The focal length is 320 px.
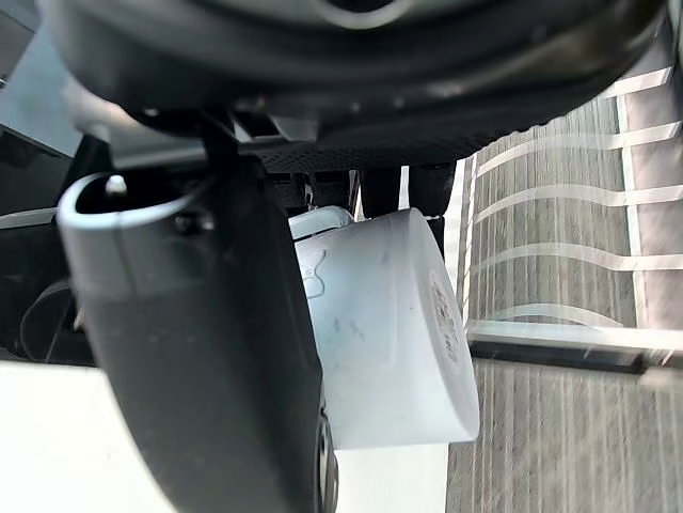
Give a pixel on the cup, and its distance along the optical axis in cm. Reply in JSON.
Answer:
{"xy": [384, 321], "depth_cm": 9.6}

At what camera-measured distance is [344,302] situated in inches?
3.92

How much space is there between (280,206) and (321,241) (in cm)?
4.3

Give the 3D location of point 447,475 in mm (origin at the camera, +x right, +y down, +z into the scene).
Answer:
(196, 424, 644)

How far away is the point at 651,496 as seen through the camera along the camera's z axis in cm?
46.2

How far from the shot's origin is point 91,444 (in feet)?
0.697

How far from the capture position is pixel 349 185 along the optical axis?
13.5 cm

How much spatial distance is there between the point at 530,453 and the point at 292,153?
0.699 metres

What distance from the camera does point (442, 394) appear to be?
93mm

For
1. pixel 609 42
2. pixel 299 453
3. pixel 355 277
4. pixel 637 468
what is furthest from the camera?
pixel 637 468

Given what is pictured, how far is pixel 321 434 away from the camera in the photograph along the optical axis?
0.080 meters

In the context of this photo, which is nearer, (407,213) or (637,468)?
(407,213)

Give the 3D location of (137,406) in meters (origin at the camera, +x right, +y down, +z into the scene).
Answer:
(-0.034, 0.023, 0.052)

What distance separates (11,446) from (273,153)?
24.5 cm

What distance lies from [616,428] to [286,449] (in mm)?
673

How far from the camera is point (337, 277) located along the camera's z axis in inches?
4.03

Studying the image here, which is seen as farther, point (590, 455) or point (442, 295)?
point (590, 455)

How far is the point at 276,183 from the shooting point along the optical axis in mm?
131
